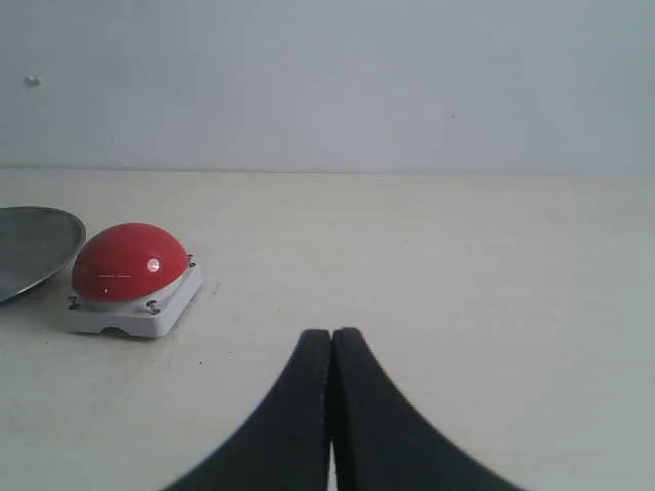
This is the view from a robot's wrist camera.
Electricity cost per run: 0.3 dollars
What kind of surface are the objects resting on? A plain, pale tabletop
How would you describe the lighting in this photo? The lighting is bright and fairly even.
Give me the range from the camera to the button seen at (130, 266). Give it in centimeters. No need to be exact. 40 centimeters
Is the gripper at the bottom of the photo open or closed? The gripper looks closed, with its two dark fingers together.
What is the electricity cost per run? 0.3 dollars
